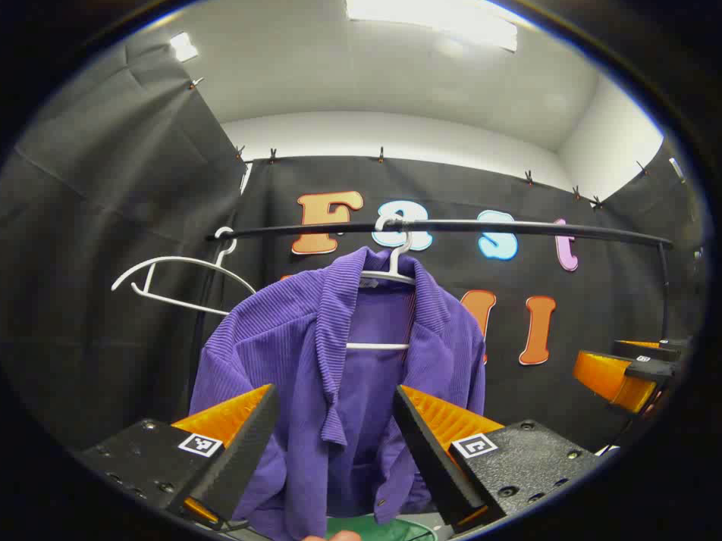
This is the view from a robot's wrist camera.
Input: Find a purple corduroy jacket. Give the pixel, then the depth in centimetres. Not visible? Then just say "n/a".
Output: (311,353), 22.1 cm
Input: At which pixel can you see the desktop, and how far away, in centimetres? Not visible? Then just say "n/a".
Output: n/a
Input: Give the pixel coordinates of the black clothes rail. Not visible? Then just say "n/a".
Output: (463,226)
